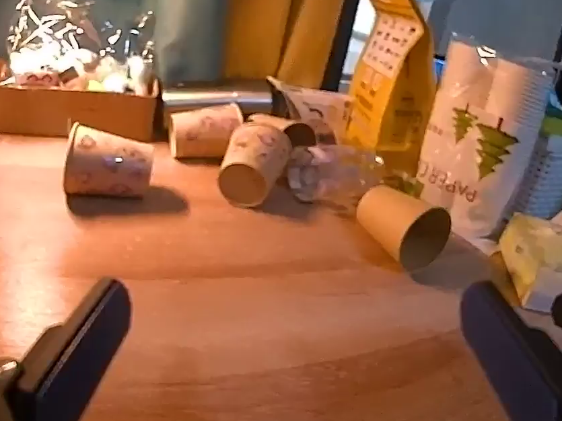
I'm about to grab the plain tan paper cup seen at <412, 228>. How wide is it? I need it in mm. ~58 millimetres.
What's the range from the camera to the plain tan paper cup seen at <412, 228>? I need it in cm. ~39.7 centimetres.
